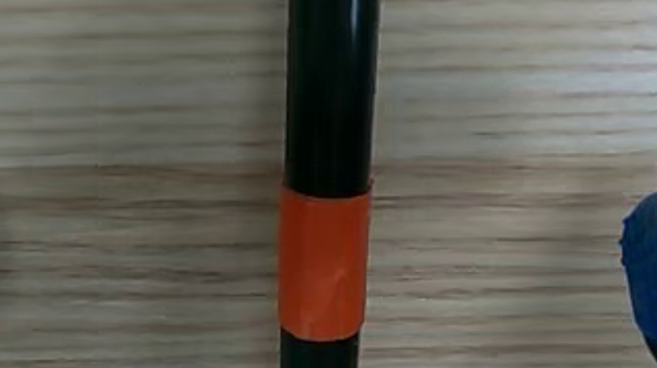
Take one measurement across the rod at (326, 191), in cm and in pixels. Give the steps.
True span ~ 1.2 cm
Endpoints: (283, 190), (369, 193)
Span in pixels = sqrt((369 - 283)**2 + (193 - 190)**2) = 86 px
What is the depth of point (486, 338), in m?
0.16
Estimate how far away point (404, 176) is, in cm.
14.1
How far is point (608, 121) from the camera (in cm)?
14.1
